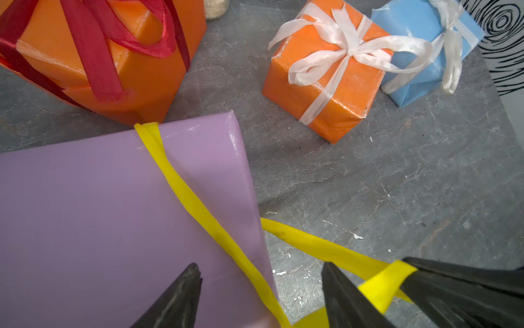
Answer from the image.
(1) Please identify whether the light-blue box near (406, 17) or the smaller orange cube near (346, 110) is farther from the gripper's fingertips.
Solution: light-blue box
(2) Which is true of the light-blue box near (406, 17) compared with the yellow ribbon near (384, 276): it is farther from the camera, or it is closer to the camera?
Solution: farther
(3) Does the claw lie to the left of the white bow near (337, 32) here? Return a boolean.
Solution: true
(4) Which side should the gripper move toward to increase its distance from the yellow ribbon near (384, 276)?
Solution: left
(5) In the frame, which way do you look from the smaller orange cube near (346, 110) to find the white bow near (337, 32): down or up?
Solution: up
